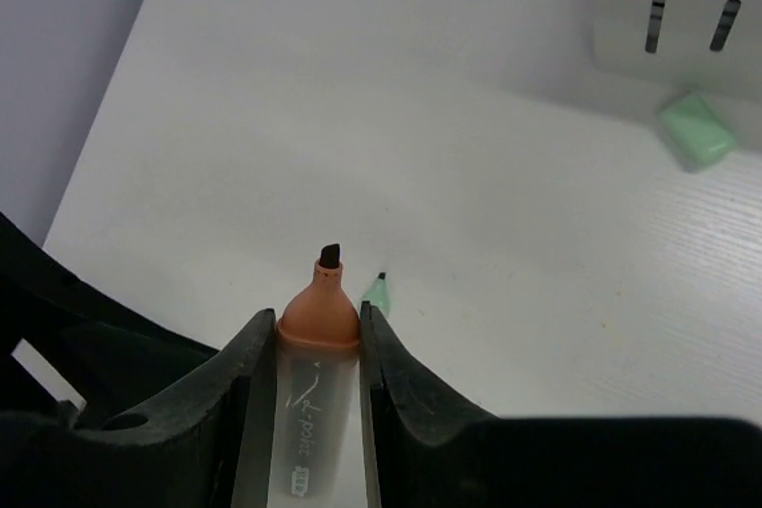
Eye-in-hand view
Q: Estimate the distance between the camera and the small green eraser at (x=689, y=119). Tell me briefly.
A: Its depth is about 12.0 in.
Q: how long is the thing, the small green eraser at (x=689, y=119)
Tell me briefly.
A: I make the small green eraser at (x=689, y=119) about 1.7 in.
